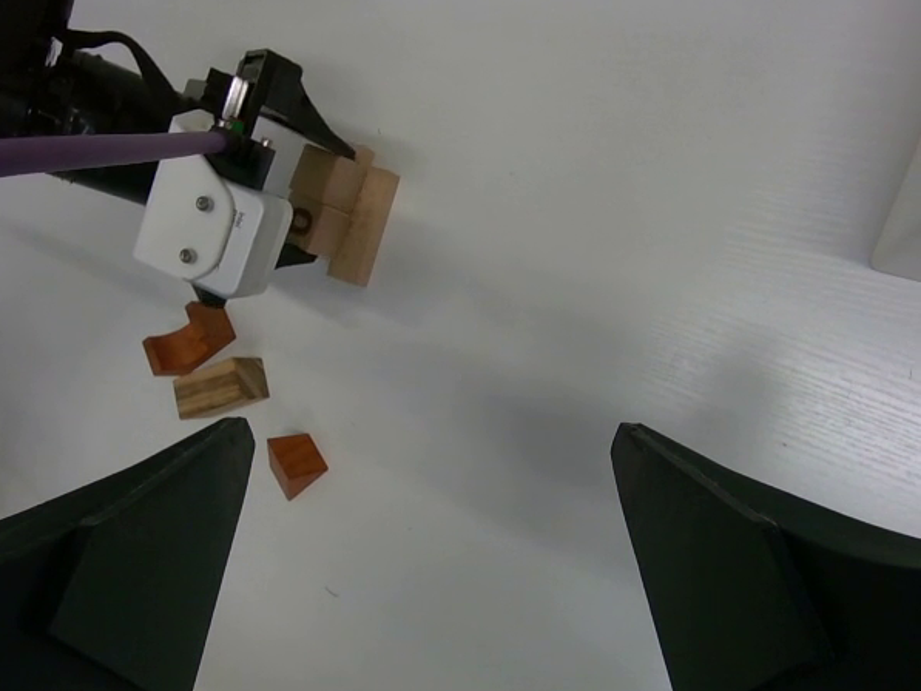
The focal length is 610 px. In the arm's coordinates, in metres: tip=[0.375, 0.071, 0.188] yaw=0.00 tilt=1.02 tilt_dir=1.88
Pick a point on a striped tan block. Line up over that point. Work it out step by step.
Striped tan block: at (221, 387)
Spot straight below the gripper: (594, 421)
Error right in the picture ≈ -0.242 m
Error up in the picture ≈ 0.021 m
Picture right, in the arm's axes = (cos(yaw), sin(yaw)) = (cos(0.00), sin(0.00)) = (1.000, 0.000)
Picture up, in the arm's axes = (-sin(yaw), cos(yaw)) = (0.000, 1.000)
Move = error right × picture right + error up × picture up = -0.242 × (1.000, 0.000) + 0.021 × (0.000, 1.000) = (-0.242, 0.021) m
New position = tip + move = (0.375, 0.071) + (-0.242, 0.021) = (0.133, 0.092) m
Distance to move = √((-0.242)² + 0.021²) = 0.243 m
Lined up to begin with (within 0.02 m)? 0.243 ≥ 0.02, so no
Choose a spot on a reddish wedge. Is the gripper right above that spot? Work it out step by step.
Reddish wedge: at (296, 463)
Spot straight below the gripper: (594, 421)
Error right in the picture ≈ -0.181 m
Error up in the picture ≈ -0.027 m
Picture right, in the arm's axes = (cos(yaw), sin(yaw)) = (cos(0.00), sin(0.00)) = (1.000, 0.000)
Picture up, in the arm's axes = (-sin(yaw), cos(yaw)) = (0.000, 1.000)
Move = error right × picture right + error up × picture up = -0.181 × (1.000, 0.000) + (-0.027) × (0.000, 1.000) = (-0.181, -0.027) m
New position = tip + move = (0.375, 0.071) + (-0.181, -0.027) = (0.194, 0.044) m
Distance to move = √((-0.181)² + (-0.027)²) = 0.183 m
Lined up (within 0.02 m)? 0.183 ≥ 0.02, so no
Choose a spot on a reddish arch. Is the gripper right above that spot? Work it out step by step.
Reddish arch: at (188, 344)
Spot straight below the gripper: (594, 421)
Error right in the picture ≈ -0.291 m
Error up in the picture ≈ 0.054 m
Picture right, in the arm's axes = (cos(yaw), sin(yaw)) = (cos(0.00), sin(0.00)) = (1.000, 0.000)
Picture up, in the arm's axes = (-sin(yaw), cos(yaw)) = (0.000, 1.000)
Move = error right × picture right + error up × picture up = -0.291 × (1.000, 0.000) + 0.054 × (0.000, 1.000) = (-0.291, 0.054) m
New position = tip + move = (0.375, 0.071) + (-0.291, 0.054) = (0.084, 0.125) m
Distance to move = √((-0.291)² + 0.054²) = 0.296 m
Lined up (within 0.02 m)? 0.296 ≥ 0.02, so no
